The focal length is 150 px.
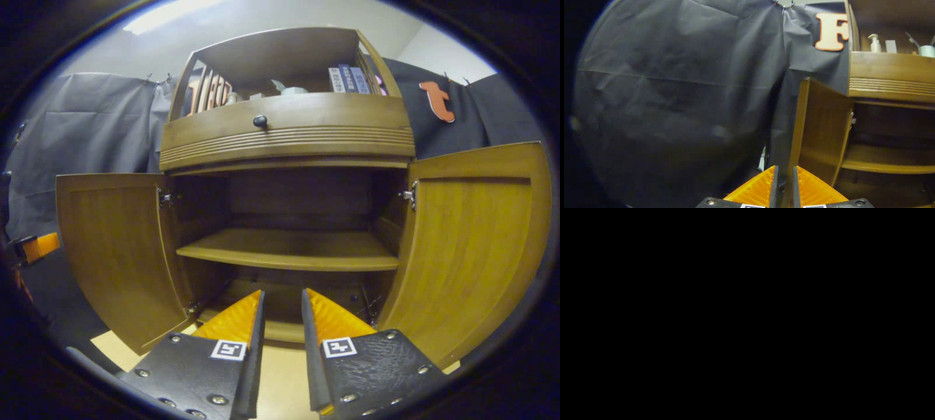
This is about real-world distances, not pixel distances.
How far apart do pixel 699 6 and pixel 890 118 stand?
0.965m

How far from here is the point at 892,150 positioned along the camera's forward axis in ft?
1.110

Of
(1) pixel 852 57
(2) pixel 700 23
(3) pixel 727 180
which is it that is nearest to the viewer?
(1) pixel 852 57

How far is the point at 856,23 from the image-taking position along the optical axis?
538 millimetres

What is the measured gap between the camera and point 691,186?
19.60 inches

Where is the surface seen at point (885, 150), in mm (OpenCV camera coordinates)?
(499, 221, 346)

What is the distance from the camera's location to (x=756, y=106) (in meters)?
0.623

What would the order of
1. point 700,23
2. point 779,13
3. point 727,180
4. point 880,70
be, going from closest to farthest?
point 880,70 → point 700,23 → point 727,180 → point 779,13

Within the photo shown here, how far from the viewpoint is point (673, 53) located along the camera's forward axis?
0.403m

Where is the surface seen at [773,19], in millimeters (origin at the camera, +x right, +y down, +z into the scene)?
(108, -576, 735)

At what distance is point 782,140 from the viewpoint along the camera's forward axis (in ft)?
2.343

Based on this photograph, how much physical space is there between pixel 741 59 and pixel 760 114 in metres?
0.280

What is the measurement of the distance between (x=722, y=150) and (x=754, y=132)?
17.5 centimetres

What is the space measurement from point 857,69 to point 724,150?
0.573 metres

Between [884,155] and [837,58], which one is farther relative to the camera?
[837,58]

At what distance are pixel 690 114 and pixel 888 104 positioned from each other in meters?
0.579

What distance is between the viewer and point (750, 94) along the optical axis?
23.91 inches

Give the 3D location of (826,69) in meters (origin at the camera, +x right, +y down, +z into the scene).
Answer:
(0.405, -0.216, 0.682)

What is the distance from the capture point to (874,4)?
329mm

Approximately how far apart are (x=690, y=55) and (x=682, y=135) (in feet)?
0.951

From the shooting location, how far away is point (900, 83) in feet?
0.667

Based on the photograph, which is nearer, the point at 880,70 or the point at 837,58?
the point at 880,70

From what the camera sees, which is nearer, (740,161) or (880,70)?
(880,70)
